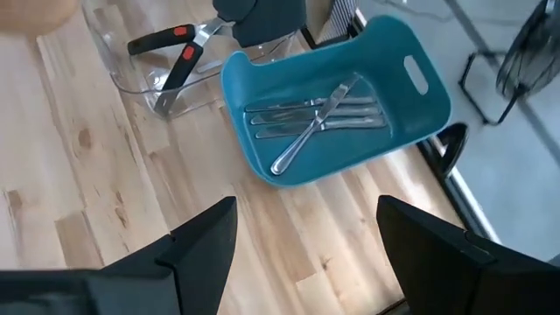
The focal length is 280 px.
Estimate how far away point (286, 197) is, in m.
0.427
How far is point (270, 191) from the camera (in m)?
0.427
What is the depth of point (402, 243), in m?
0.087
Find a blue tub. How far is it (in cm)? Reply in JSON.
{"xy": [300, 78], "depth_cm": 46.1}
